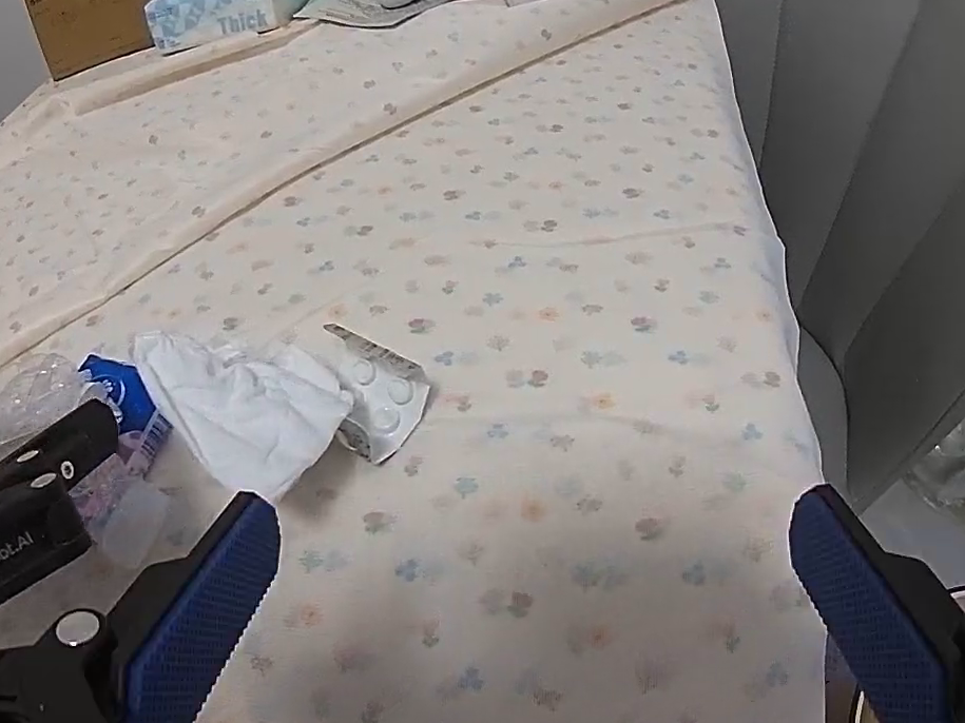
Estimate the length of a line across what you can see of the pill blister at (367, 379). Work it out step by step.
Actual span: about 3.7 cm
Opposite edges: (338, 436), (385, 347)
Span in pixels = sqrt((385 - 338)^2 + (436 - 347)^2) = 101 px
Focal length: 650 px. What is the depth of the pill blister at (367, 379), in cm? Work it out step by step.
Depth = focal length * actual span / span in pixels = 650 * 3.7 / 101 = 23.8 cm
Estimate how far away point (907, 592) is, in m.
0.07
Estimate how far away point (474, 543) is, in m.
0.20
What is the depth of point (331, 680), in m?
0.17
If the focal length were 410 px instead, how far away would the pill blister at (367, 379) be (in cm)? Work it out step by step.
Depth = focal length * actual span / span in pixels = 410 * 3.7 / 101 = 15.0 cm
